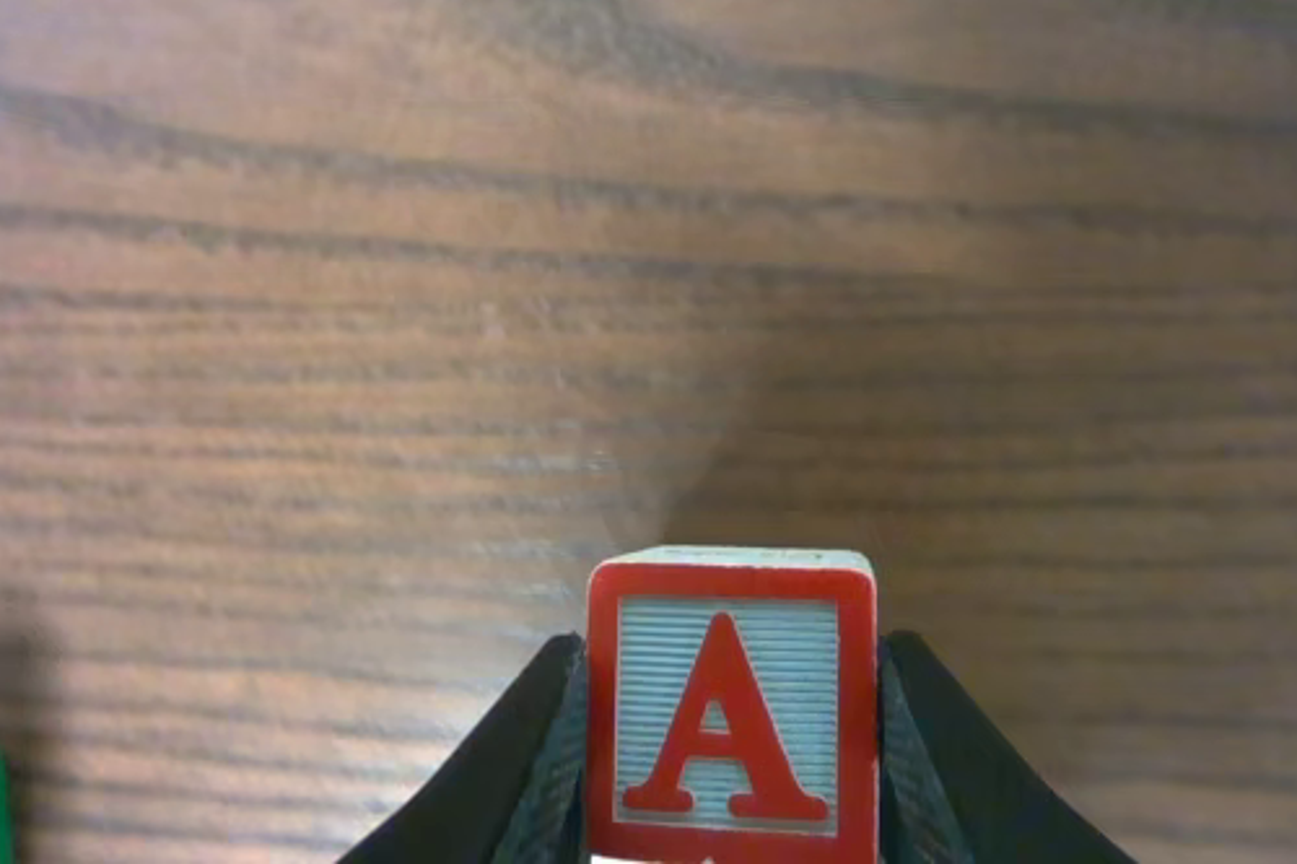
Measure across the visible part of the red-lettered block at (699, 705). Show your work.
Physical span ≈ 2.7 cm
Opposite edges: (590, 705), (875, 705)
Apparent span = 875 − 590 = 285 px
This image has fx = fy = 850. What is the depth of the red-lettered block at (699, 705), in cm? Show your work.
Depth = focal length × physical span / apparent span = 850 × 2.7 / 285 = 8.1 cm
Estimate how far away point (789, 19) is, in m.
0.125
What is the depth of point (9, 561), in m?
0.131
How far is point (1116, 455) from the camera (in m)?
0.112
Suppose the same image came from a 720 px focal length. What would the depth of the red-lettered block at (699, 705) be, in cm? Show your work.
Depth = focal length × physical span / apparent span = 720 × 2.7 / 285 = 6.8 cm
